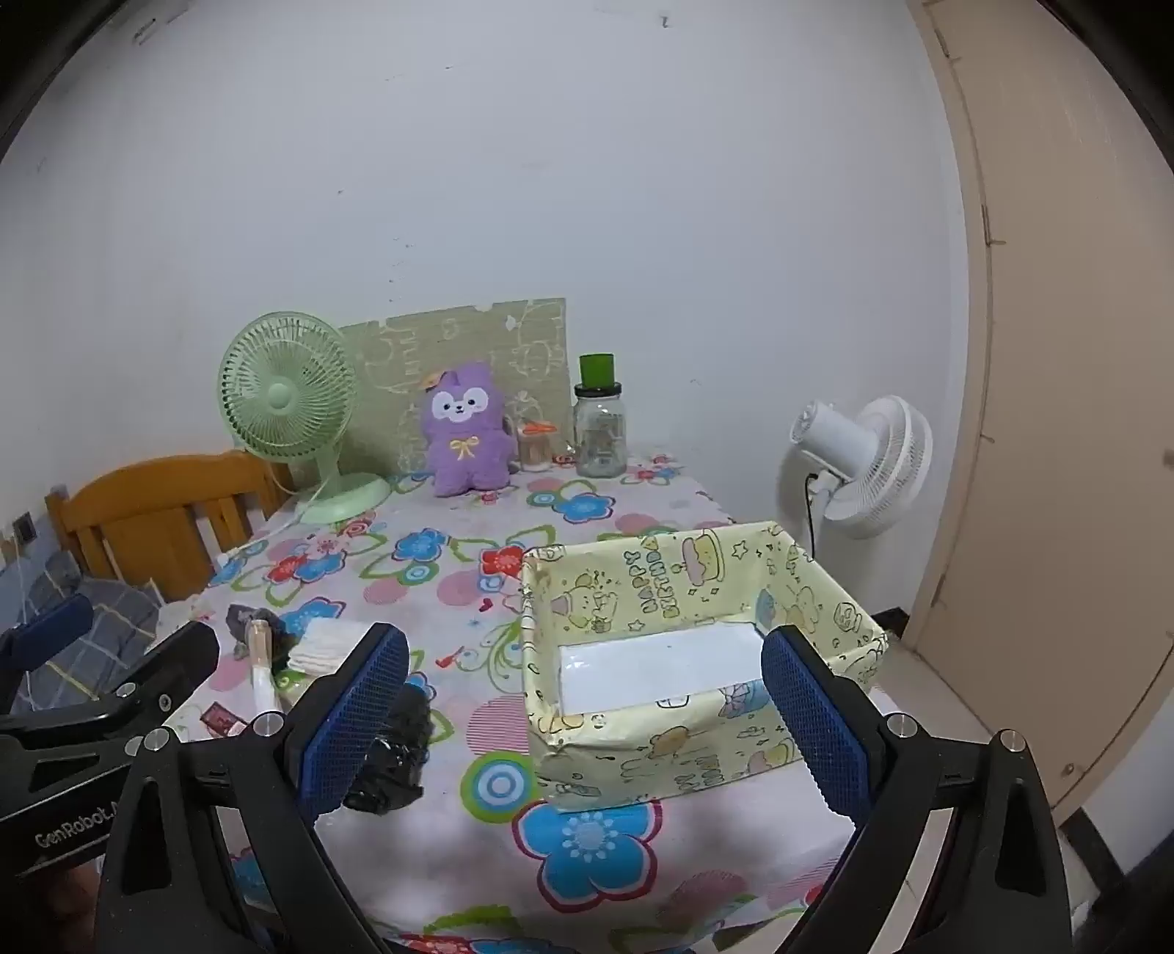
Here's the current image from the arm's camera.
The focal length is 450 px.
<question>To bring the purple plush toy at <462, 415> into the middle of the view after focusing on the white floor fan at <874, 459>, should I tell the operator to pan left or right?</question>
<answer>left</answer>
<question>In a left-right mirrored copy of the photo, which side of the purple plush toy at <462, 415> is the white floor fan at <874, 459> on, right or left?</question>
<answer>left</answer>
